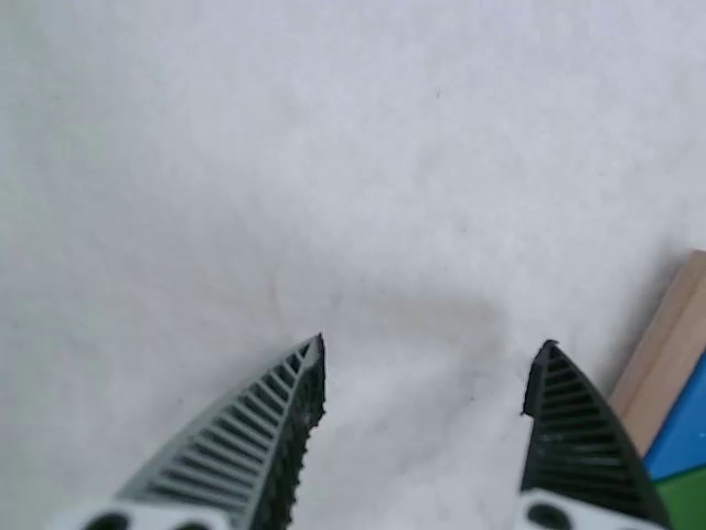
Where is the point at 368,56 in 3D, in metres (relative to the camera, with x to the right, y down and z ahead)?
(0.007, -0.050, 0.125)

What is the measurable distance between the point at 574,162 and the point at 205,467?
112mm

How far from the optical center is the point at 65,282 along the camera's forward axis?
13.6cm

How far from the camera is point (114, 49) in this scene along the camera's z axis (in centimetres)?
12.4

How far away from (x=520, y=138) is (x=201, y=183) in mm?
83

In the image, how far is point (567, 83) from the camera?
0.413ft

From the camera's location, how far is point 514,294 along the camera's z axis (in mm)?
139

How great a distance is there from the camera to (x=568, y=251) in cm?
13.6

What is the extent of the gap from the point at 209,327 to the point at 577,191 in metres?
0.11

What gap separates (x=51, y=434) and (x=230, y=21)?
125 mm

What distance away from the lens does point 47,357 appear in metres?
0.14

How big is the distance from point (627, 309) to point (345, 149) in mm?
90

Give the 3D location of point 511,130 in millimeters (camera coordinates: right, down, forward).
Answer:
(44, -33, 129)

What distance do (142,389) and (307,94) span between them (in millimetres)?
94

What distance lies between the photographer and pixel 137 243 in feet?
0.44

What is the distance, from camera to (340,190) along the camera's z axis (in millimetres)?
132

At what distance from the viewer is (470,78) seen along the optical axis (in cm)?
12.6

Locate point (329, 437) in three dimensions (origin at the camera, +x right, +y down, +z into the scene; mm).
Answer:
(-4, 53, 148)
